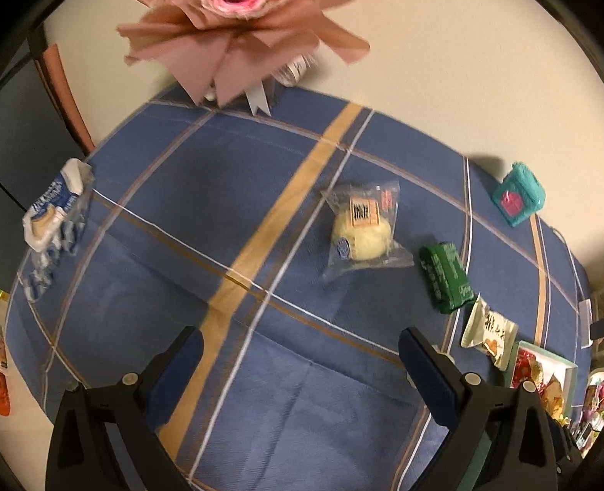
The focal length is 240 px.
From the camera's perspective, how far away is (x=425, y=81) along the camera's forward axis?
288 mm

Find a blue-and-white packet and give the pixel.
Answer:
(56,213)

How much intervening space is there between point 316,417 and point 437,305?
166 millimetres

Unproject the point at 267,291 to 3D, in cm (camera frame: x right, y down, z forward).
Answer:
(-3.2, 4.2, 21.3)

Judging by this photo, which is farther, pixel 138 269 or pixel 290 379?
pixel 138 269

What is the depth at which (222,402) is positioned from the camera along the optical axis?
0.164 m

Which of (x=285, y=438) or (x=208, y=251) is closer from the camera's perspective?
(x=285, y=438)

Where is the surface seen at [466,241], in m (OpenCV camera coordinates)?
(0.218, -0.010, 0.260)

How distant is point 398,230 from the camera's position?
256 millimetres

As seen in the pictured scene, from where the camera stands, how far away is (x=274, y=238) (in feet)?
0.784

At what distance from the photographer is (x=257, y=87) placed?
10.80 inches

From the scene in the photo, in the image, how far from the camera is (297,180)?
276mm

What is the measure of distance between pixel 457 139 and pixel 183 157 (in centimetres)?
46.1

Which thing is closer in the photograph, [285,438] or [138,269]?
[285,438]

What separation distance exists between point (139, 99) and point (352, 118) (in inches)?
17.67

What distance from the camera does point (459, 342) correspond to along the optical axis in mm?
204

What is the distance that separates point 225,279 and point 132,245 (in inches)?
4.95

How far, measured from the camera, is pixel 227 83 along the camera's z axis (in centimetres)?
22.9

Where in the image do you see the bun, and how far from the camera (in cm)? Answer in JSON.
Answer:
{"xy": [362, 232], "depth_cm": 20.0}
